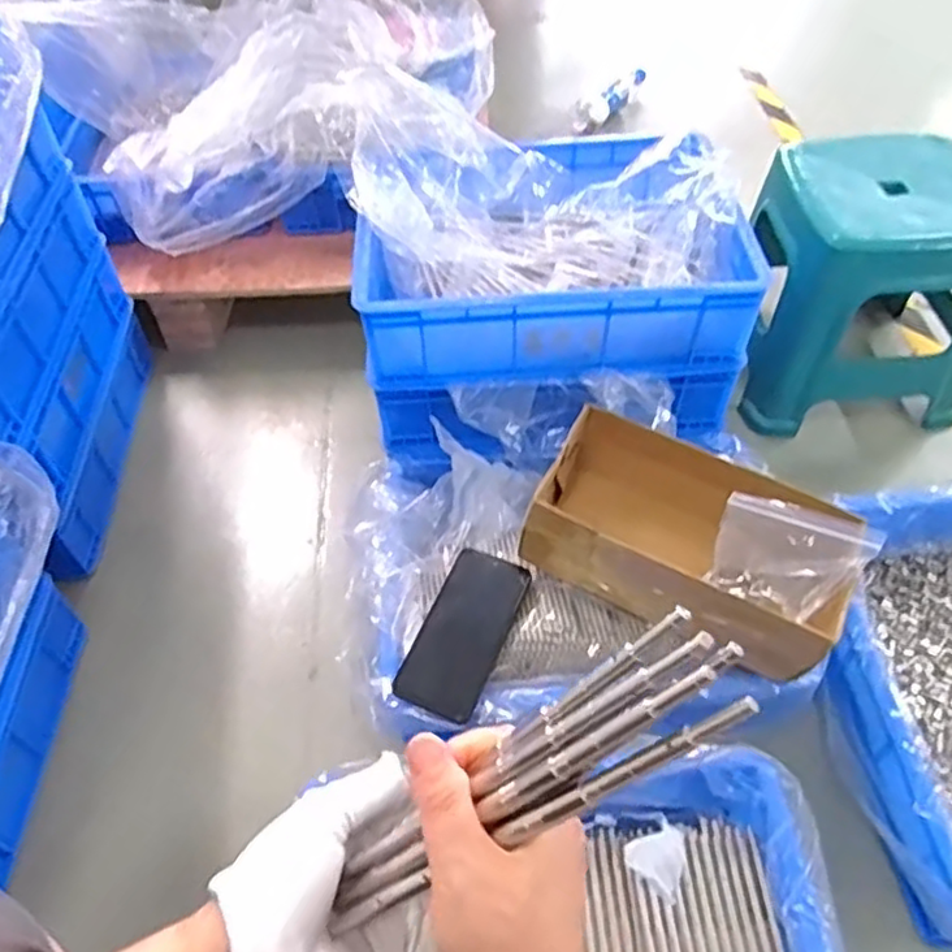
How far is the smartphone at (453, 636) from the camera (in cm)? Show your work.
Edge pixels: (498, 558), (426, 712)
True size across the line of sight ~ 16.2 cm
Apparent size = sqrt((498 - 426)**2 + (712 - 558)**2) = 170 px
Focal length ~ 780 px
Depth = focal length * true size / apparent size = 780 * 16.2 / 170 = 74.3 cm
